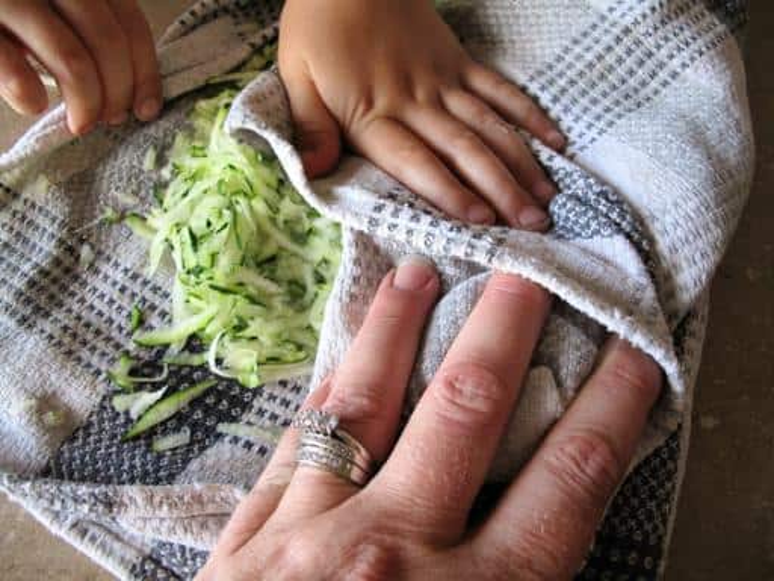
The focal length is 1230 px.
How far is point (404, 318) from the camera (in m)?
0.30
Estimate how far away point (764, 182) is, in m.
0.42
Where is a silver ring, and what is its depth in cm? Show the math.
Pixel: (331, 447)
Opposite edges: (295, 418), (369, 478)
Size in pixels = sqrt((369 - 295)**2 + (478 - 418)**2) = 95 px
True size ~ 2.2 cm
Depth = focal length * true size / size in pixels = 1230 * 2.2 / 95 = 28.5 cm
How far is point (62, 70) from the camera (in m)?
0.34
